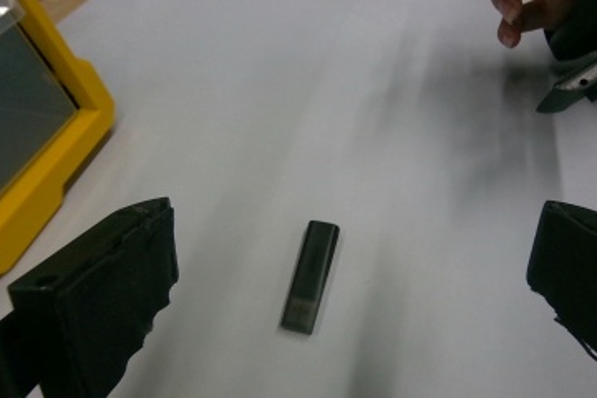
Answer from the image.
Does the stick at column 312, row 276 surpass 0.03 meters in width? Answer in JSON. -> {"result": false}
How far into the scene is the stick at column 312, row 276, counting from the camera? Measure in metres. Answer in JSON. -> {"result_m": 0.19}
